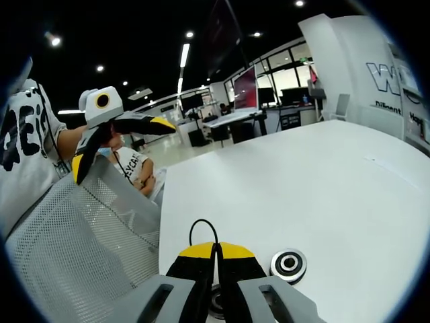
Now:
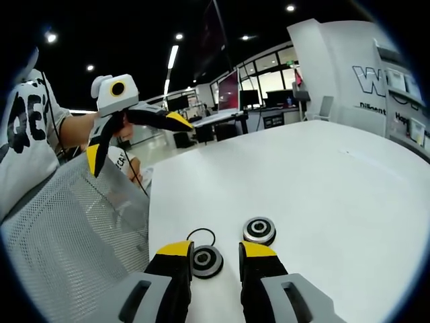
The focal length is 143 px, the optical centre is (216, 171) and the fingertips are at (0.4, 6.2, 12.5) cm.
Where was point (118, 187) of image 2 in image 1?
[121, 196]
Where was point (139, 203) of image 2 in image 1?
[145, 211]
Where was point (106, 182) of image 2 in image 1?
[109, 192]
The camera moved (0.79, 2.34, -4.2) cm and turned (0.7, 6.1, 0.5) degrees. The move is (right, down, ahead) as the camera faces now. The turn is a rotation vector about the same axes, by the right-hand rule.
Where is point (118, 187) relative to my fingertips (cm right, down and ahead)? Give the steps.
In image 1: (121, 196)
Lens distortion: too large to triangulate
Estimated depth ≈ 26.3 cm
Right of the camera ≈ -21.8 cm
Down from the camera ≈ 3.6 cm
From the fingertips = (right, down, depth) - fingertips = (-21.8, 3.6, 26.3) - (0.4, 6.2, 12.5) = (-22.2, -2.6, 13.8) cm
Between the fingers? no
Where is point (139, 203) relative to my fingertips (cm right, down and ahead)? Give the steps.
In image 1: (145, 211)
Lens distortion: too large to triangulate
Estimated depth ≈ 29.4 cm
Right of the camera ≈ -18.0 cm
Down from the camera ≈ 7.5 cm
From the fingertips = (right, down, depth) - fingertips = (-18.0, 7.5, 29.4) - (0.4, 6.2, 12.5) = (-18.4, 1.3, 16.9) cm
Between the fingers? no
